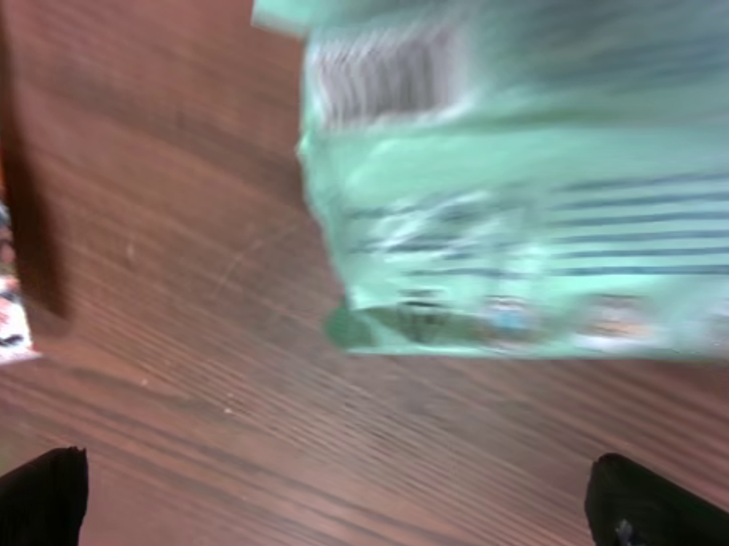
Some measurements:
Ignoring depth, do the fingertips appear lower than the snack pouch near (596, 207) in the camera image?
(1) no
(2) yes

2

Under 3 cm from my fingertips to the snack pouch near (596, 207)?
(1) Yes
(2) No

2

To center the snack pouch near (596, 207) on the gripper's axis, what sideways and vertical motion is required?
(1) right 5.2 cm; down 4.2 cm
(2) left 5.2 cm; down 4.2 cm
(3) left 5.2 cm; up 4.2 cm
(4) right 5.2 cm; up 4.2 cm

4

